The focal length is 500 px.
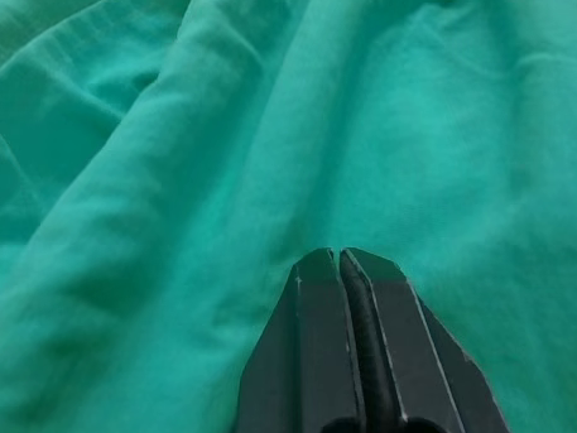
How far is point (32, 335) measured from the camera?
7.5 cm

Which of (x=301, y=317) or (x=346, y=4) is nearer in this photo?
(x=301, y=317)

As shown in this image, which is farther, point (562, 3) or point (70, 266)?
point (562, 3)

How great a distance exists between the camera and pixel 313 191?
4.01 inches

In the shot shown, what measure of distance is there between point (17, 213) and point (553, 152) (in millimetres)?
107

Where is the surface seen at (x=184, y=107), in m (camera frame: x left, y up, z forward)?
(0.022, 0.023, 0.106)

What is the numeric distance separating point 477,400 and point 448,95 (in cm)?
7.9

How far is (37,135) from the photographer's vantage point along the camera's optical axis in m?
0.110

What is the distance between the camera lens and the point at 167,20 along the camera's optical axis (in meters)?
0.138

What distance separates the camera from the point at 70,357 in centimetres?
7.6

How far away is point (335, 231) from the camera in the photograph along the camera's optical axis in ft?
0.331

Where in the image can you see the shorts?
(195,173)

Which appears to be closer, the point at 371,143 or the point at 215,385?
the point at 215,385

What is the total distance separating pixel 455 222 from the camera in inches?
3.75

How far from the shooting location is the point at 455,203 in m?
0.098

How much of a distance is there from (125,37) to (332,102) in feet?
0.198

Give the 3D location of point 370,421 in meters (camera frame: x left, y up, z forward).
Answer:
(-0.010, -0.025, 0.060)

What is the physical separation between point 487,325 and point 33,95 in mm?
106
